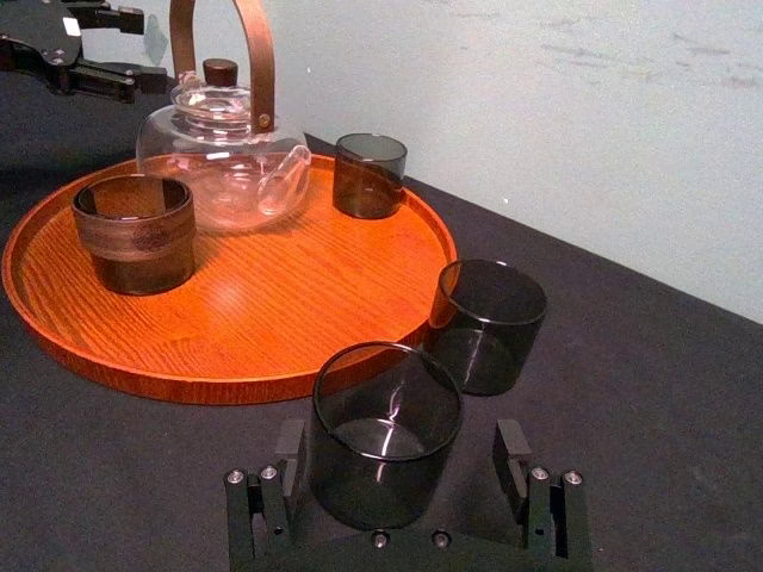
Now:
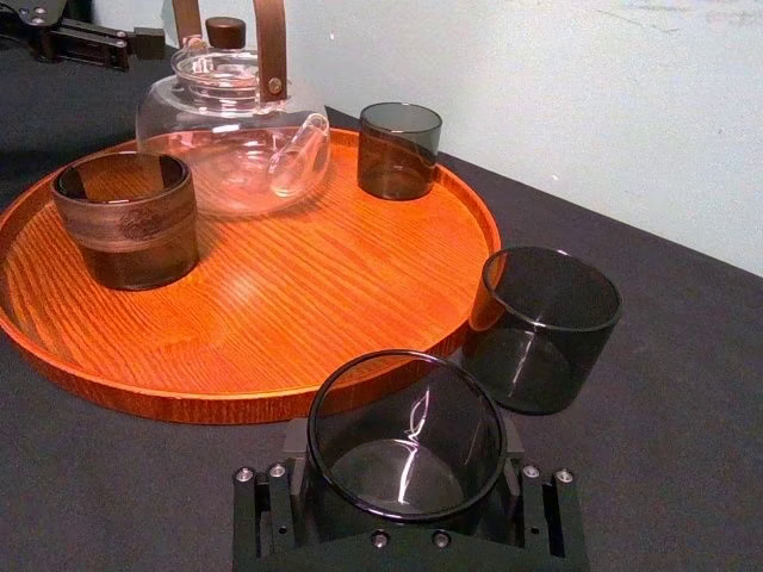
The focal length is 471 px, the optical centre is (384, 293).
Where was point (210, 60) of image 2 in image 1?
[204, 95]
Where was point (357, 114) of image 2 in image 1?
[332, 141]
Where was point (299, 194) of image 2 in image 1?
[282, 213]
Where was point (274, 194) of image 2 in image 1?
[261, 213]
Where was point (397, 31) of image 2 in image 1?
[367, 69]
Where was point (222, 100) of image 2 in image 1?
[215, 131]
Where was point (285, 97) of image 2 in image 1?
[272, 129]
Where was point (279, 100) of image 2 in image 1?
[267, 132]
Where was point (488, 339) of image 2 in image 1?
[444, 336]
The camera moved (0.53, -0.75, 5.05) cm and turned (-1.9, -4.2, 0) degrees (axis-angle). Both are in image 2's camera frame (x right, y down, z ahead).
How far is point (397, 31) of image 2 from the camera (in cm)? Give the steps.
Match in image 1: (367, 69)
Lens distortion: small
With the camera's turn undone = (367, 69) rotated by (1.9, 4.2, 0) degrees = (402, 50)
Parallax in y = 50 - 31 = 19 px
Pixels from centre = 50 - 293 = -243 px
Depth = (focal length * move down - pixels from centre * move ahead) / parallax = (471 * (-0.75) - (-243) * 5.05) / 19 = (-353.25 - (-1227.15)) / 19 = 873.9 / 19 = 46.0 cm
